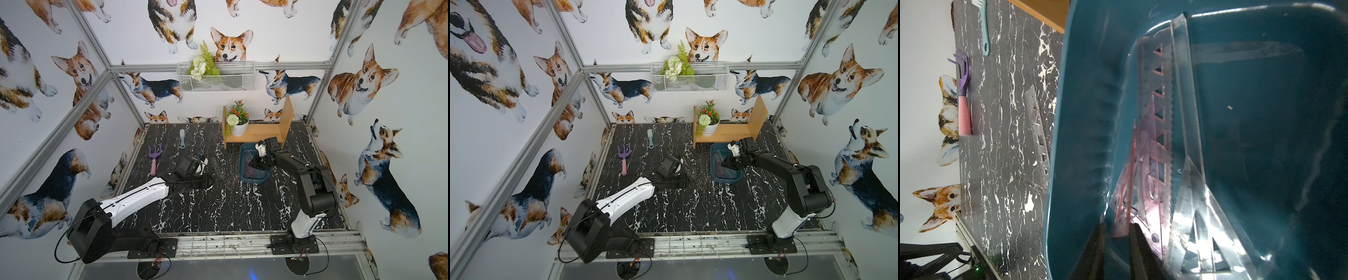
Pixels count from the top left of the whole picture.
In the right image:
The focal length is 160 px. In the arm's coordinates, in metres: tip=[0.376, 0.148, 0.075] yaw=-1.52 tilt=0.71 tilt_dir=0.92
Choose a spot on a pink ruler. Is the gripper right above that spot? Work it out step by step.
Pink ruler: at (1127, 194)
Where the gripper would land: (1152, 201)
Error right in the image ~ -0.025 m
Error up in the image ~ 0.001 m
Image right, in the arm's axes = (cos(yaw), sin(yaw)) = (cos(-1.52), sin(-1.52)) = (0.051, -0.999)
Image up, in the arm's axes = (-sin(yaw), cos(yaw)) = (0.999, 0.051)
Move = error right * image right + error up * image up = -0.025 * (0.051, -0.999) + 0.001 * (0.999, 0.051) = (0.000, 0.025) m
New position = tip + move = (0.376, 0.148) + (0.000, 0.025) = (0.376, 0.173) m
Distance to move = sqrt(0.000**2 + 0.025**2) = 0.025 m
Lined up (within 0.02 m)? 0.025 >= 0.02, so no
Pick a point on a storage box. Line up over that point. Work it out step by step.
Storage box: at (1084, 96)
Where the gripper would land: (1152, 201)
Error right in the image ~ -0.040 m
Error up in the image ~ 0.083 m
Image right, in the arm's axes = (cos(yaw), sin(yaw)) = (cos(-1.52), sin(-1.52)) = (0.051, -0.999)
Image up, in the arm's axes = (-sin(yaw), cos(yaw)) = (0.999, 0.051)
Move = error right * image right + error up * image up = -0.040 * (0.051, -0.999) + 0.083 * (0.999, 0.051) = (0.081, 0.044) m
New position = tip + move = (0.376, 0.148) + (0.081, 0.044) = (0.457, 0.192) m
Distance to move = sqrt(0.081**2 + 0.044**2) = 0.092 m
Lined up already (within 0.02 m)? 0.092 >= 0.02, so no
